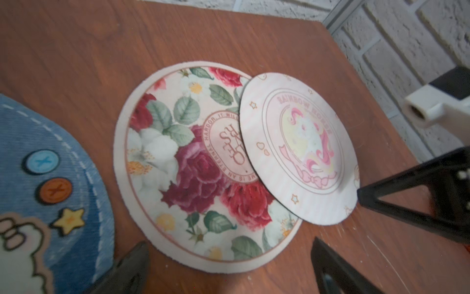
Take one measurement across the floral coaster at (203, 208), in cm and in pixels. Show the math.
Real size ≈ 16.5 cm
Edges: (162, 69), (234, 272)
Apparent size = sqrt((234 - 162)^2 + (272 - 69)^2) = 215 px
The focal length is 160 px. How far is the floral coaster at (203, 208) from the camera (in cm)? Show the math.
Distance = focal length * real size / apparent size = 160 * 16.5 / 215 = 12.3 cm
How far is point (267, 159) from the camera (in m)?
0.16
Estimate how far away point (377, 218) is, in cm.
20.1
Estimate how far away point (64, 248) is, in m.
0.09
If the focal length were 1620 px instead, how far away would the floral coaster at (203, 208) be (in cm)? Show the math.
Distance = focal length * real size / apparent size = 1620 * 16.5 / 215 = 124.3 cm
